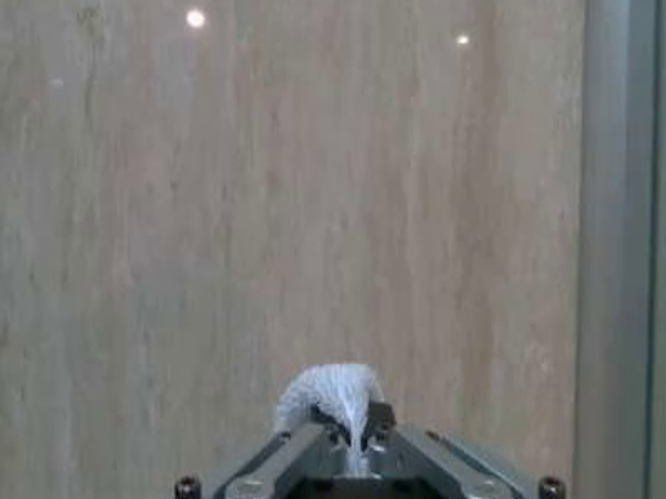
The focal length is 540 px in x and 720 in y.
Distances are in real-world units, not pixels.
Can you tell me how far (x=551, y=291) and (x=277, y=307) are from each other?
7.88 inches

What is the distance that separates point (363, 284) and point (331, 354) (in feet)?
0.14

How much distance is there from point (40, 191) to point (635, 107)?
394 mm

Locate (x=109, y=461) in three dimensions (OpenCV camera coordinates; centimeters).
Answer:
(-14.4, 10.2, 34.6)

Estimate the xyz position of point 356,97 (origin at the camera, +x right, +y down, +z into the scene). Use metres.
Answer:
(0.017, -0.079, 0.371)

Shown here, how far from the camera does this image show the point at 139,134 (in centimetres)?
34.6

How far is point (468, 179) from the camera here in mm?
386

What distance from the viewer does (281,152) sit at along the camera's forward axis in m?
0.36

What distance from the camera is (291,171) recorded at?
364 mm

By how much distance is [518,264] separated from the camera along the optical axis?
394 millimetres

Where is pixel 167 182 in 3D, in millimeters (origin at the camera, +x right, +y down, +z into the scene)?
(-107, -33, 350)

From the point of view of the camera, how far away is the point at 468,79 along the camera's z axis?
1.264 ft

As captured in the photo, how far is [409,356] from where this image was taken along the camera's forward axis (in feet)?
1.25

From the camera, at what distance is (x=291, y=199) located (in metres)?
0.36

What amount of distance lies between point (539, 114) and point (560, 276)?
3.55 inches

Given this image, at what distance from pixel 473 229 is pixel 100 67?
264 mm

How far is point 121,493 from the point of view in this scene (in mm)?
347

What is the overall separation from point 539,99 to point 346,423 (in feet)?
0.94
